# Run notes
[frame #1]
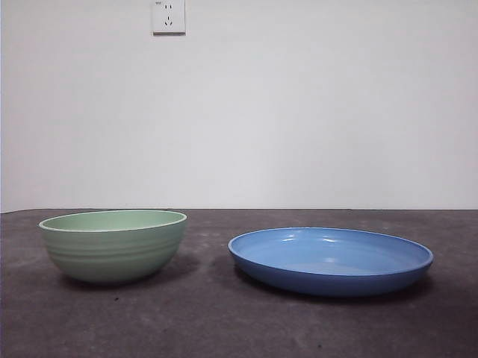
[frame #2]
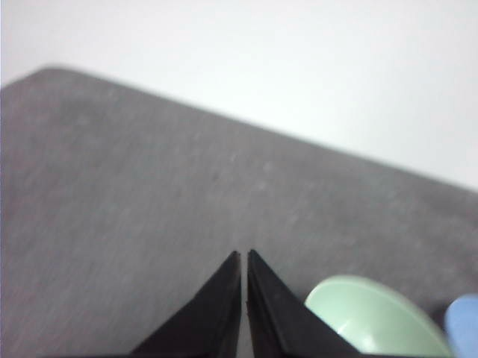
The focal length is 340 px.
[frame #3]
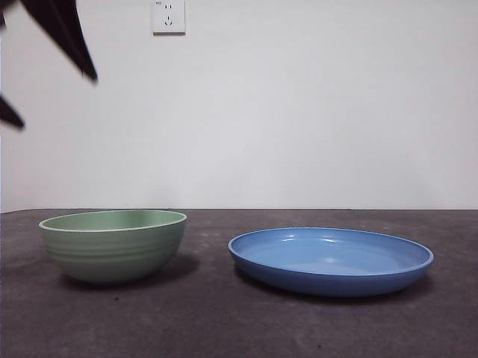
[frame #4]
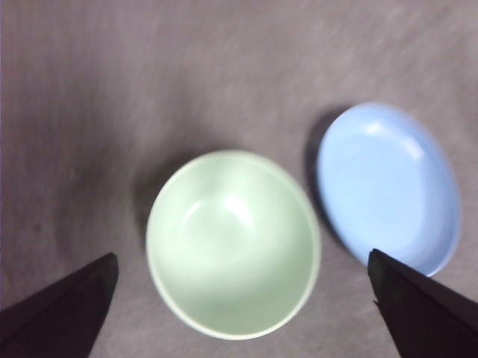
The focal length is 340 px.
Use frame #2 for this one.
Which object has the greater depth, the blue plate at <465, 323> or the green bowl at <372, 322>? blue plate
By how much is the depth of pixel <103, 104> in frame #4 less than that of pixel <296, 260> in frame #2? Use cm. 11.7
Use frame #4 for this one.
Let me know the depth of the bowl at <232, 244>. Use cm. 30.4
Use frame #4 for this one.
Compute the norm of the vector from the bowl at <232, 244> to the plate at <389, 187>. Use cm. 21.0
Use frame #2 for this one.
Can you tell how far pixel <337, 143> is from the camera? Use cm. 81.1
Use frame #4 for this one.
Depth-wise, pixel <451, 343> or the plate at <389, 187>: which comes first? pixel <451, 343>
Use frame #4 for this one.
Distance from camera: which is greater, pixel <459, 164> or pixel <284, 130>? pixel <459, 164>
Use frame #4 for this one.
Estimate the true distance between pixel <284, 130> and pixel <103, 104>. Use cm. 18.1
